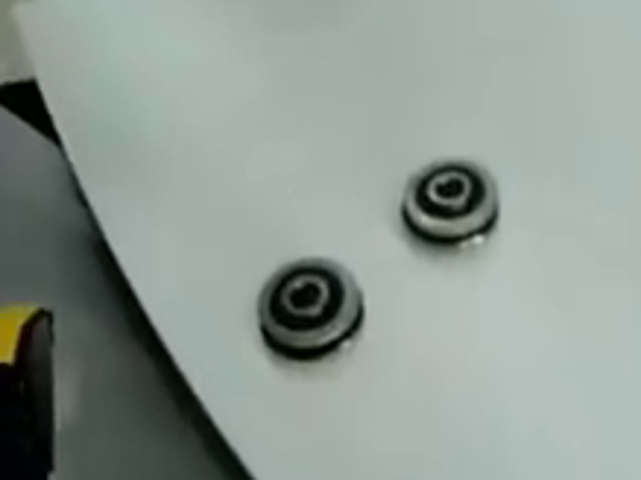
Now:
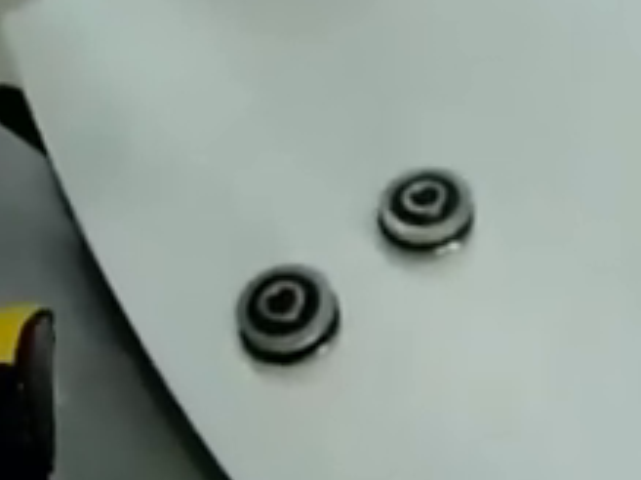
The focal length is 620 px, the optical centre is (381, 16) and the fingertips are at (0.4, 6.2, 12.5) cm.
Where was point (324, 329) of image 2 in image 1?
[348, 324]
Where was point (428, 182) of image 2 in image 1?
[453, 174]
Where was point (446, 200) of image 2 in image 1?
[471, 192]
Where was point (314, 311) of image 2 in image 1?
[338, 306]
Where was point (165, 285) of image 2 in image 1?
[184, 278]
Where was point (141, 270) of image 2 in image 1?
[159, 263]
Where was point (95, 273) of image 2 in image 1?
[111, 266]
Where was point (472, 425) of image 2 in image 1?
[496, 422]
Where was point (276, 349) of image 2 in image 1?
[298, 344]
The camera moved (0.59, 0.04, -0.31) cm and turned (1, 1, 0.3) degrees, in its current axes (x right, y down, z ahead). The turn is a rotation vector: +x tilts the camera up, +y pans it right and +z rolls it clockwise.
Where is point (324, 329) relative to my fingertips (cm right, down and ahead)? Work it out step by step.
Same point in image 1: (348, 324)
Lens distortion: too large to triangulate
Estimated depth: about 22.2 cm
Right of the camera: about -2.2 cm
Down from the camera: about 12.4 cm
Offset = (right, down, depth) - fingertips = (-2.2, 12.4, 22.2) - (0.4, 6.2, 12.5) = (-2.6, 6.2, 9.7) cm
Would the fingertips close on that exact spot? no
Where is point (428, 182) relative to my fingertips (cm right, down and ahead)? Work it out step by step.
Same point in image 1: (453, 174)
Lens distortion: too large to triangulate
Estimated depth: about 27.3 cm
Right of the camera: about 2.1 cm
Down from the camera: about 7.5 cm
Offset = (right, down, depth) - fingertips = (2.1, 7.5, 27.3) - (0.4, 6.2, 12.5) = (1.7, 1.3, 14.8) cm
Would the fingertips close on that exact spot? no
